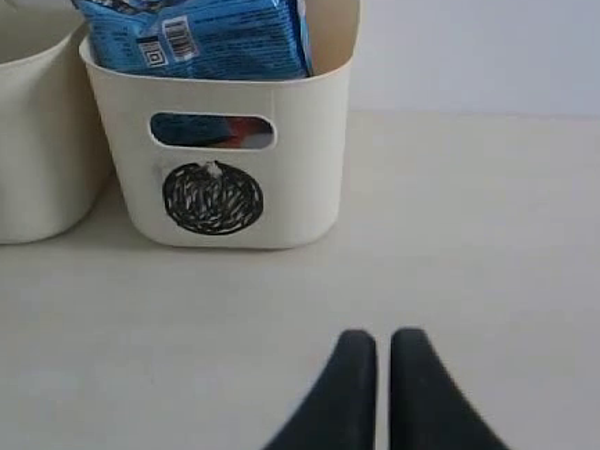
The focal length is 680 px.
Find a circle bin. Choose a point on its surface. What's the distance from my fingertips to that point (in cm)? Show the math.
Where the fingertips would meet: at (389, 375), depth: about 12.0 cm
Circle bin: at (270, 195), depth: about 46.5 cm
Forward = object depth - fingertip depth = 46.5 - 12.0 = 34.5 cm
Right of the fingertips: about -8.2 cm
Down from the fingertips: about -3.0 cm
Straight-line distance = sqrt(forward^2 + right^2 + down^2) = sqrt(34.5^2 + (-8.2)^2 + (-3.0)^2) = 35.6 cm
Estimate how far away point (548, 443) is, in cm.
37.6
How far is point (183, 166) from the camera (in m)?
0.448
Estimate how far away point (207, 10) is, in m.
0.436
